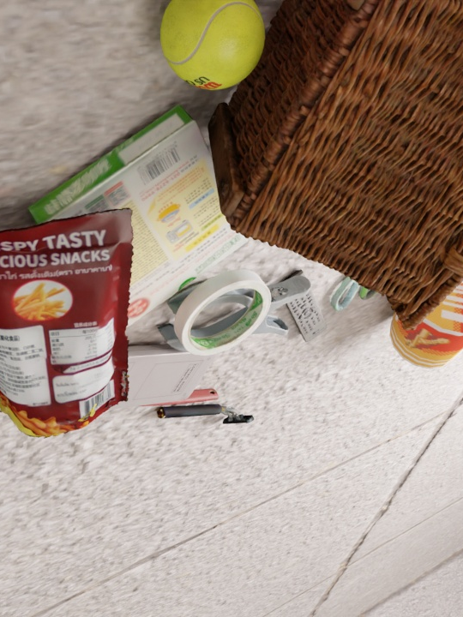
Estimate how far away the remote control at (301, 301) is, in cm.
87.3
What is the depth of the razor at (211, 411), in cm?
90.7
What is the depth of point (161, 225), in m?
0.603
